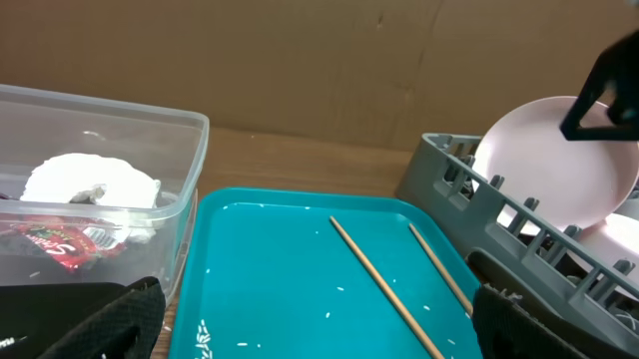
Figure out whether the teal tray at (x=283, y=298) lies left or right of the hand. left
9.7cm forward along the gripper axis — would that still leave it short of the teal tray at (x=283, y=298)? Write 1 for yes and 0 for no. 1
